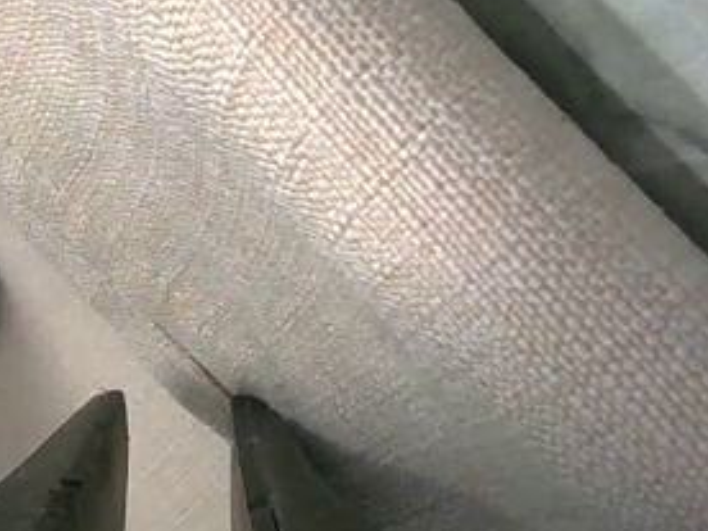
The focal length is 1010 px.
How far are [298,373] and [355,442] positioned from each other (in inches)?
0.41

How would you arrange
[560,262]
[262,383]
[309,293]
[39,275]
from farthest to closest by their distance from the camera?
[39,275]
[262,383]
[309,293]
[560,262]

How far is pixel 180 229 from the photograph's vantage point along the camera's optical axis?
0.398 ft

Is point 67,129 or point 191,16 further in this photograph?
point 67,129

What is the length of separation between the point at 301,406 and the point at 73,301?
0.06 m

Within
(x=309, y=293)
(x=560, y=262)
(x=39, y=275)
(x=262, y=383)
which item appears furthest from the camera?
(x=39, y=275)

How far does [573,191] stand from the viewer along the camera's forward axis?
0.08 metres

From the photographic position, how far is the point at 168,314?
0.14 metres

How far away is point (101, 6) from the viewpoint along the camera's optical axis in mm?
98

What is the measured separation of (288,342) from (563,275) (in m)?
0.04

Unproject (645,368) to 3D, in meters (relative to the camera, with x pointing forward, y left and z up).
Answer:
(0.080, -0.022, -0.008)

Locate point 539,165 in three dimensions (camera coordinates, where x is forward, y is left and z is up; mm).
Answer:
(81, -14, 8)

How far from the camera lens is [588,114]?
0.09m

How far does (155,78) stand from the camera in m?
0.10

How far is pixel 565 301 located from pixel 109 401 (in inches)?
3.23

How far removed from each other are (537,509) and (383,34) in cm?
4.8

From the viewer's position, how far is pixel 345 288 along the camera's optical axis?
100 mm

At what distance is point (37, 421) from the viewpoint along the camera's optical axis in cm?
20.0

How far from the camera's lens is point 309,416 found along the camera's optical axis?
125mm

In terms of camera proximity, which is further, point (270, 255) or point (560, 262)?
point (270, 255)

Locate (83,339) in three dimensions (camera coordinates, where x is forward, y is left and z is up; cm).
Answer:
(17.3, 4.8, -1.3)
